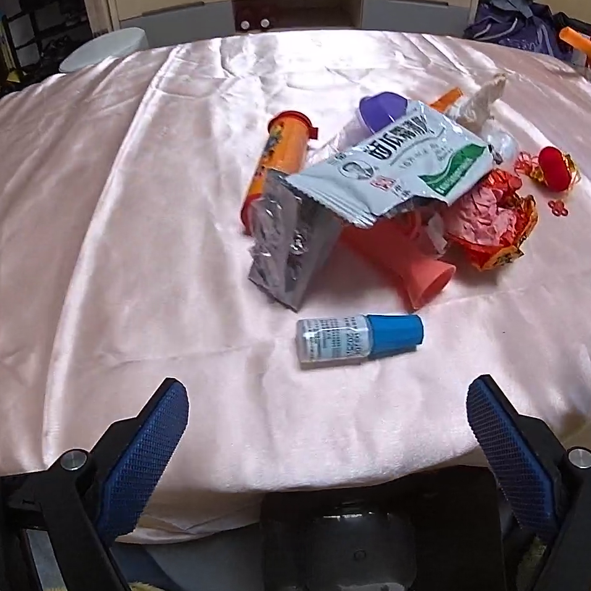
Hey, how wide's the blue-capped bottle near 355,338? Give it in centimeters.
roughly 2.0 centimeters

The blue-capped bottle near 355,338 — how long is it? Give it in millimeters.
roughly 58 millimeters

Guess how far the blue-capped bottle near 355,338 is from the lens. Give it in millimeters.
roughly 162 millimeters

